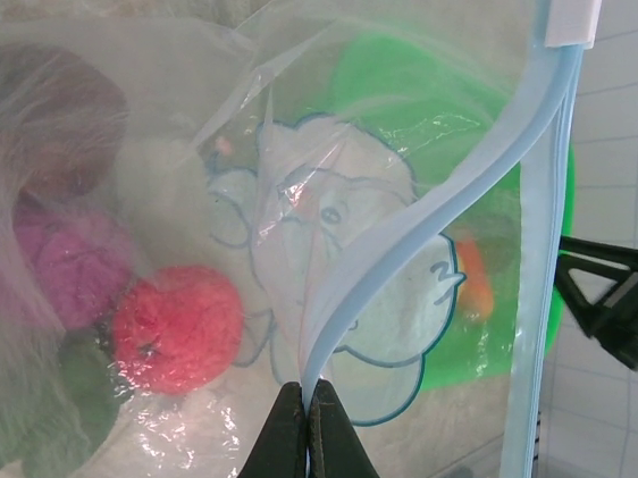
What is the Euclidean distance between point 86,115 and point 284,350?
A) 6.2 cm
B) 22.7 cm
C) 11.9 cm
B
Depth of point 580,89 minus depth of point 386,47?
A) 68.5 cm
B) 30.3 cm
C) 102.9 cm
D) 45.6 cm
B
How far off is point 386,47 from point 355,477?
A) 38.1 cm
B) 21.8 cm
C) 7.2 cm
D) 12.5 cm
A
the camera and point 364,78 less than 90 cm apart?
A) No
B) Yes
B
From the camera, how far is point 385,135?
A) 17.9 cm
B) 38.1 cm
B
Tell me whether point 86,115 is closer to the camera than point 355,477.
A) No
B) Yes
A
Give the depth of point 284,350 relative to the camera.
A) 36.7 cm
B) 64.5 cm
A
